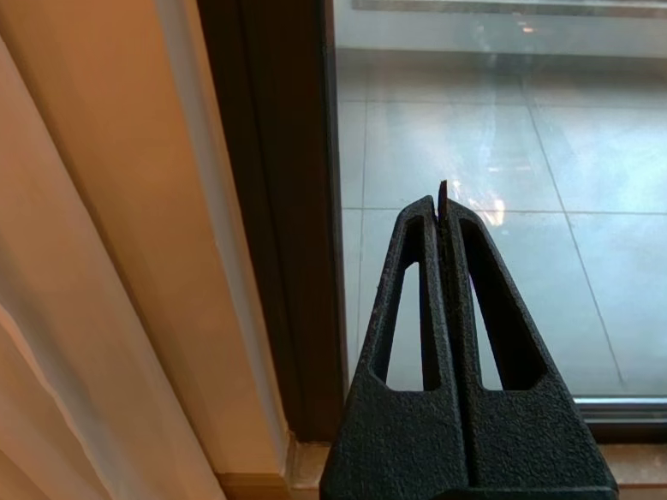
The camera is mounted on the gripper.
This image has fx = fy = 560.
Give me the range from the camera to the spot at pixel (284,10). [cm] 49.5cm
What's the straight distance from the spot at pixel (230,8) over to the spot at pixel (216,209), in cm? 19.3cm
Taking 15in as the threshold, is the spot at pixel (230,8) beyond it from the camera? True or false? True
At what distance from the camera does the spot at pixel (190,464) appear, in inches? 33.9in
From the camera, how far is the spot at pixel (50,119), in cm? 48.7cm
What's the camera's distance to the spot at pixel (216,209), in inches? 22.9in
